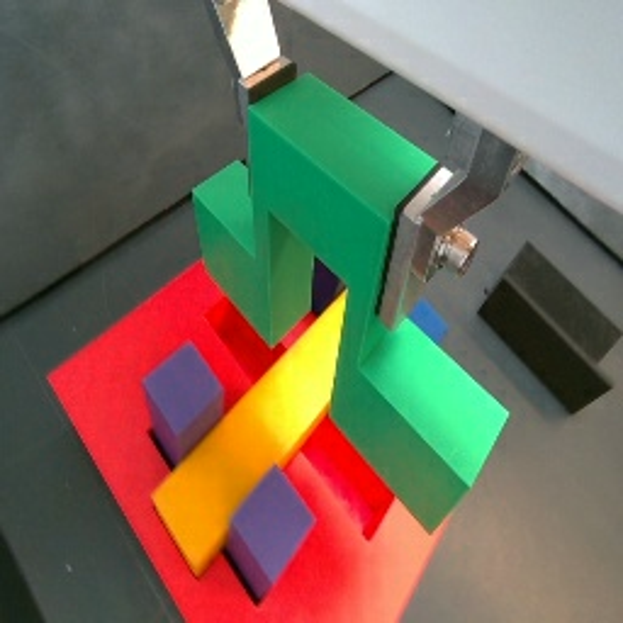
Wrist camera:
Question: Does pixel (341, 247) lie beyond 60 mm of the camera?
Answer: yes

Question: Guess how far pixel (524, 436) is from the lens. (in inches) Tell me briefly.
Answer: The distance between the lens and pixel (524, 436) is 14.1 in.

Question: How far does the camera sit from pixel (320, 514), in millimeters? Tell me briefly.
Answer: From the viewpoint of this photo, pixel (320, 514) is 240 mm away.

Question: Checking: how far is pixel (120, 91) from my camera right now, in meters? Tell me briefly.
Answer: Pixel (120, 91) lies at roughly 0.339 m from the camera.

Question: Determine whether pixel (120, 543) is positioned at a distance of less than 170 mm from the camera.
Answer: no

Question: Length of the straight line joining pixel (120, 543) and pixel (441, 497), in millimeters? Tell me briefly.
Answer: The 3D distance between pixel (120, 543) and pixel (441, 497) comes to 219 mm.

